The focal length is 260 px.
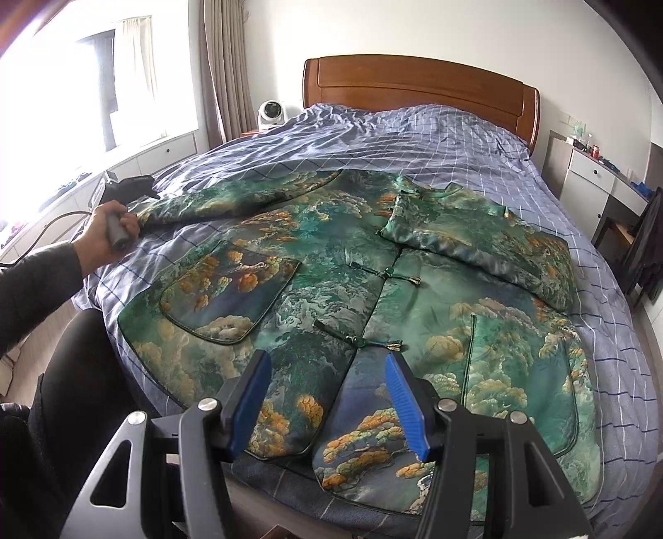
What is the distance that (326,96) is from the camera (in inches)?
64.43

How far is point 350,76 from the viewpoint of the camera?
4.787 feet

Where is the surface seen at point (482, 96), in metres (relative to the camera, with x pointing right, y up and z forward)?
(1.072, 1.308, 1.146)

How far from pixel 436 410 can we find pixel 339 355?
138 mm

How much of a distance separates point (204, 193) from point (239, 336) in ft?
1.301

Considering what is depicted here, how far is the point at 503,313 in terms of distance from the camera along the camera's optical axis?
8.78 inches

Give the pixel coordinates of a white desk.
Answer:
(592, 174)

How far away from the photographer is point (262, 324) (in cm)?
23.9

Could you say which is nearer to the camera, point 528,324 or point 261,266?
point 528,324

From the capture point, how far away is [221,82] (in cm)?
168.0

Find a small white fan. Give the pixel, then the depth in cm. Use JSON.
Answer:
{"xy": [272, 113], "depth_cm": 189.5}

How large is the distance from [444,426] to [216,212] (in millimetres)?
488

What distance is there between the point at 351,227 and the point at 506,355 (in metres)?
0.263

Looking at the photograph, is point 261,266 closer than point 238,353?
No

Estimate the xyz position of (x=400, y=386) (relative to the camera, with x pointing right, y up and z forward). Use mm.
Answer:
(30, -41, 97)

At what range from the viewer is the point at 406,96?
1387 mm

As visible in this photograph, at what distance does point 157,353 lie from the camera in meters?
0.217

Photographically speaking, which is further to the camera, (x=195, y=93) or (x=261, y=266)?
(x=195, y=93)

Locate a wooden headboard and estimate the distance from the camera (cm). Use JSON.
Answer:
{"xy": [419, 86], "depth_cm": 131.0}

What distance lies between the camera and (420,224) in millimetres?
350

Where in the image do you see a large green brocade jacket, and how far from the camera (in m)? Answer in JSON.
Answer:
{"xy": [331, 265], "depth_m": 0.294}

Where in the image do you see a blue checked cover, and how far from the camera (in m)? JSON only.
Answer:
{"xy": [414, 137], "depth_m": 1.144}
